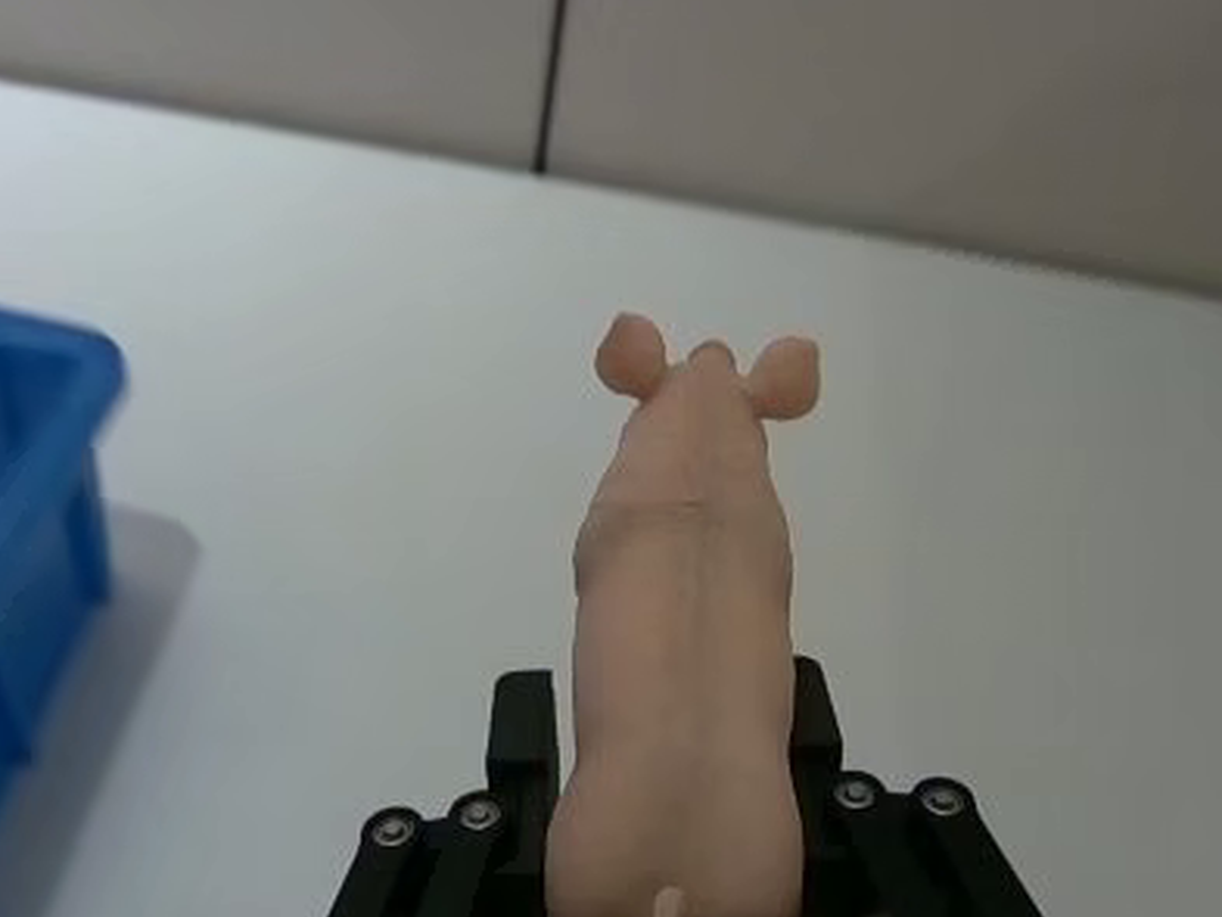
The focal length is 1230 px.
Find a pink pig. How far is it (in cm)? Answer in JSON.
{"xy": [673, 850], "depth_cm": 13.9}
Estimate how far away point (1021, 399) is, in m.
0.44
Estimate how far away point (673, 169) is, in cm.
50.5
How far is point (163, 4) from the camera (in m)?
0.47
